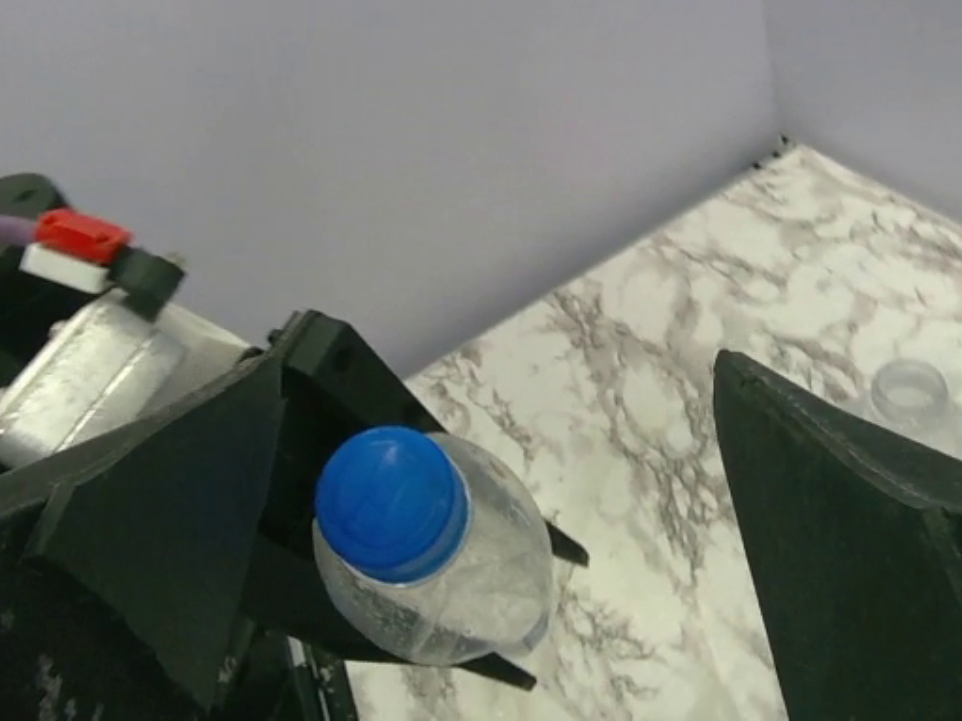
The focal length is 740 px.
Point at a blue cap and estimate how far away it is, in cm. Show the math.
Location: (390, 505)
Opposite edges: (338, 450), (447, 559)
Apparent span = √((447 − 338)² + (559 − 450)²) = 154 px
Physical span ≈ 3.4 cm
Distance = focal length × physical span / apparent span = 740 × 3.4 / 154 = 16.3 cm
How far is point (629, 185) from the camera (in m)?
0.880
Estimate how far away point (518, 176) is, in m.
0.804
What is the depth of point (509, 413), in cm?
75.8
